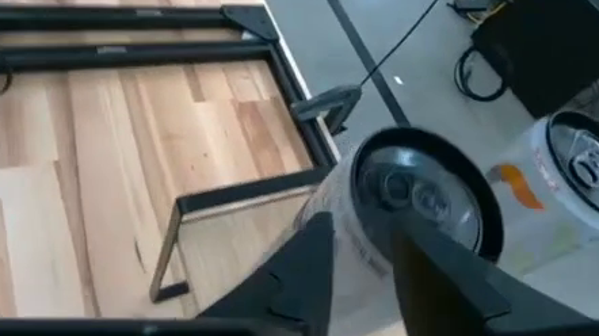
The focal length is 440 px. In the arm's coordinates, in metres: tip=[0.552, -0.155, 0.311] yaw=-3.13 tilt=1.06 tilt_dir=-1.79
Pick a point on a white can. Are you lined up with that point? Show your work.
White can: at (567, 180)
Going straight down, the gripper lands: below the image
Error right in the image ~ 0.095 m
Error up in the image ~ 0.044 m
Image right, in the arm's axes = (cos(yaw), sin(yaw)) = (cos(-3.13), sin(-3.13)) = (-1.000, -0.012)
Image up, in the arm's axes = (-sin(yaw), cos(yaw)) = (0.012, -1.000)
Move = error right * image right + error up * image up = 0.095 * (-1.000, -0.012) + 0.044 * (0.012, -1.000) = (-0.094, -0.045) m
Target = tip + move = (0.552, -0.155) + (-0.094, -0.045) = (0.458, -0.200) m
Length of the move = sqrt((-0.094)**2 + (-0.045)**2) = 0.104 m
Lined up (within 0.02 m)? 0.104 >= 0.02, so no
